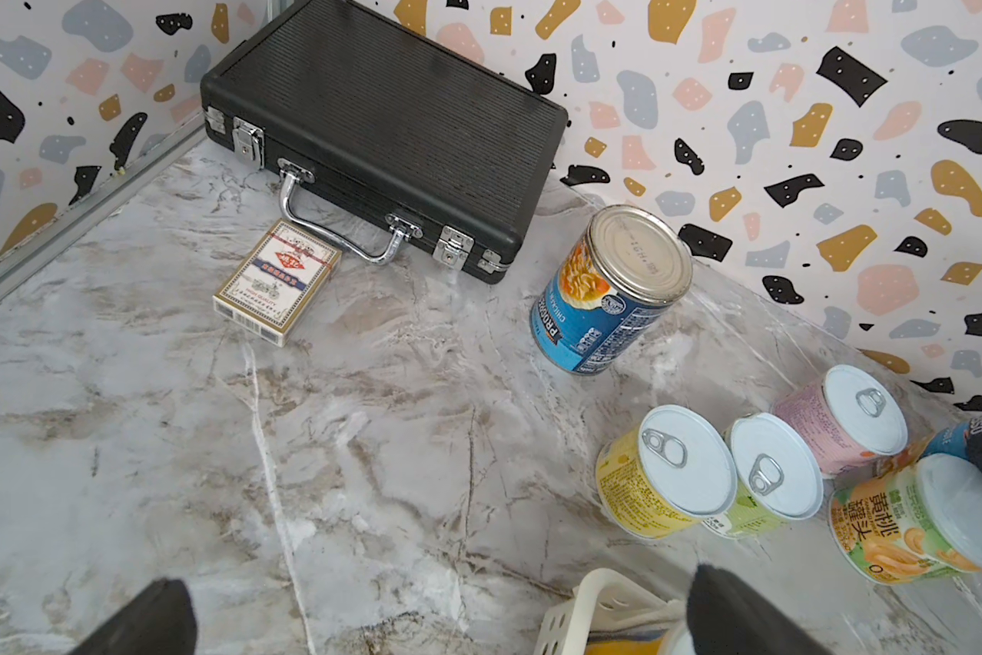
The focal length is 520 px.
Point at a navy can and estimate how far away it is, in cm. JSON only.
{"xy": [622, 277], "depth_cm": 36.5}
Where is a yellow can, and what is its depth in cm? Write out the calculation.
Pixel: (663, 473)
Edges: (600, 497), (726, 444)
Span in pixels = √((726 - 600)² + (497 - 444)²) = 137 px
Actual span ≈ 9.5 cm
Distance from the camera = focal length × actual span / span in pixels = 520 × 9.5 / 137 = 36.1 cm
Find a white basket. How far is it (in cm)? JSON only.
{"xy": [612, 604], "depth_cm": 28.5}
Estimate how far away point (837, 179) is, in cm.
48.9
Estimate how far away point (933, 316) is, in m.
0.532
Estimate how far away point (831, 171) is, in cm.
48.6
